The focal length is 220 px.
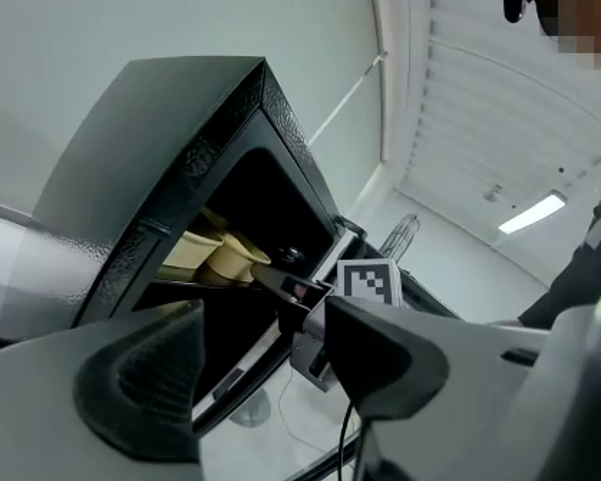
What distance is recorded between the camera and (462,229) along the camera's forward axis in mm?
3382

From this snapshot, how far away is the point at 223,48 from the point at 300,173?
0.776m

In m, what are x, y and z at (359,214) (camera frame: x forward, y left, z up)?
(2.896, -0.790, 0.329)

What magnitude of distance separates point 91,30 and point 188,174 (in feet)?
2.288

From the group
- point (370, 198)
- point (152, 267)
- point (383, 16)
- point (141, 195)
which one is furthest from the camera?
point (370, 198)

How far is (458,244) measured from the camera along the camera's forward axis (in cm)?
340.0

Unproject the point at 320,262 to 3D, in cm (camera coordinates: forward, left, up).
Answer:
(40.7, -3.7, -4.0)

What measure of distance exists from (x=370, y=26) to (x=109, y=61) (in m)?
1.606

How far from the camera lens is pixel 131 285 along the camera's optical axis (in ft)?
0.359

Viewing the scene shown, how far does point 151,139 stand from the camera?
101 mm

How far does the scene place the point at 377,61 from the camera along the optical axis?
4.413 ft

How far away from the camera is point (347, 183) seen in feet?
7.522

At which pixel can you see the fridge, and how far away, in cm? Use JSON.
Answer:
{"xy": [171, 171], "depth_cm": 9.1}

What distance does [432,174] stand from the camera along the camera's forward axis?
9.835 feet

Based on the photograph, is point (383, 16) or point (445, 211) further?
point (445, 211)

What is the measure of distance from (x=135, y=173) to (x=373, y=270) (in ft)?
0.811

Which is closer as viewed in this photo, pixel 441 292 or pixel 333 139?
pixel 333 139

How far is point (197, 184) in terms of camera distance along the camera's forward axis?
10.7cm
